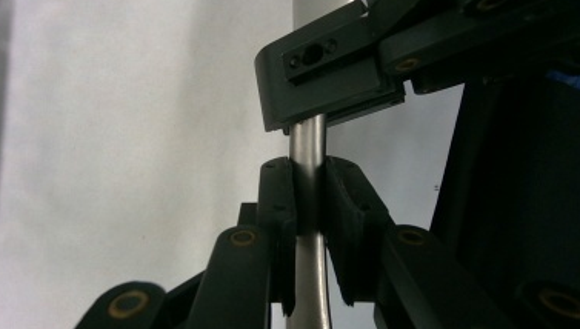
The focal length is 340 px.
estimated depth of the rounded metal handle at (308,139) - 4 in.
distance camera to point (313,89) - 3 in.
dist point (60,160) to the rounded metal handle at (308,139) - 5 in.
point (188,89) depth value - 6 in.
